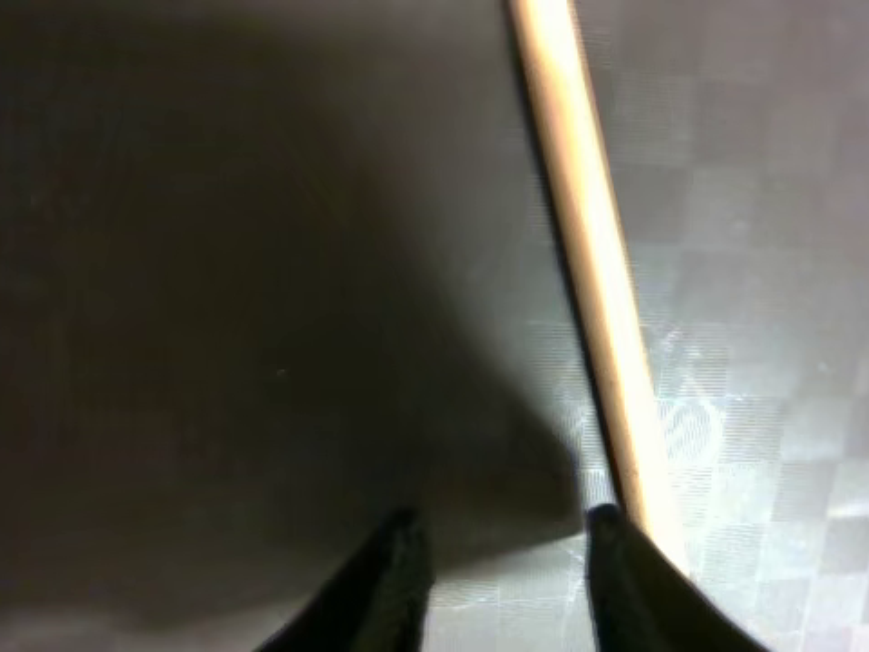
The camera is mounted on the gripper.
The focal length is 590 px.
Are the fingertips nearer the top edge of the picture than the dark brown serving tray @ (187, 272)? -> No.
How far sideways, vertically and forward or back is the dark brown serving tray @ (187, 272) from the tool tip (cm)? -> 4 centimetres left, 4 centimetres up and 0 centimetres forward, relative to the hand.
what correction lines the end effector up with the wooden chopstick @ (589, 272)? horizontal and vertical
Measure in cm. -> The offset is 1 centimetre right and 4 centimetres up.
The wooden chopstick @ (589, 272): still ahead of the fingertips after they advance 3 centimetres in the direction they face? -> no
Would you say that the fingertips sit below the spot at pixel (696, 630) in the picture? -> No.
